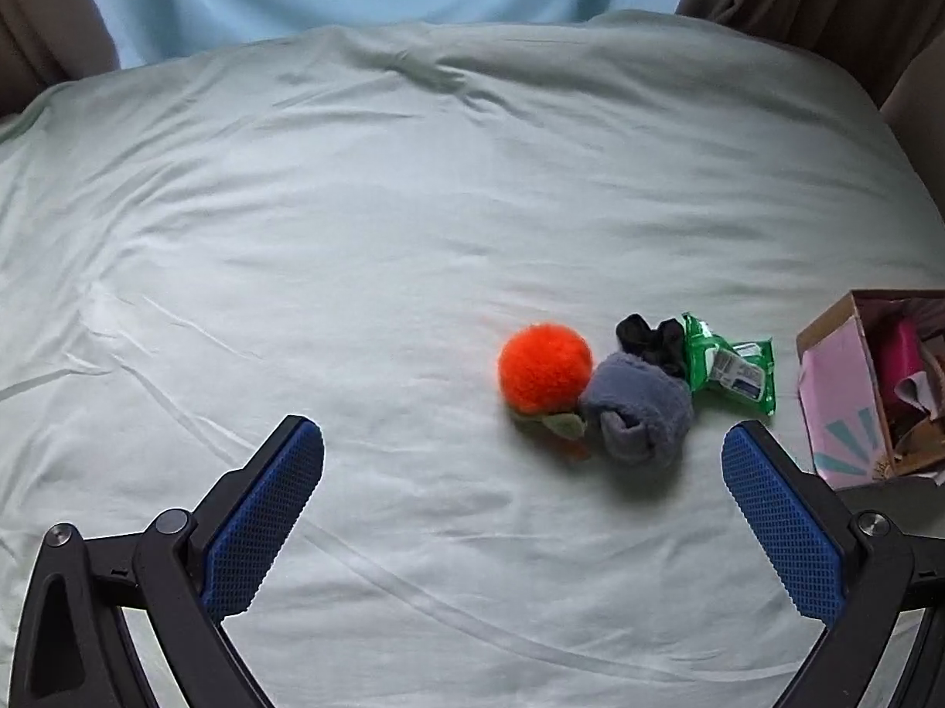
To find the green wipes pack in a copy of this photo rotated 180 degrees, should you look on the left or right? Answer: left
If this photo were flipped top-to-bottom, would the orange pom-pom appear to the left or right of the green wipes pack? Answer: left
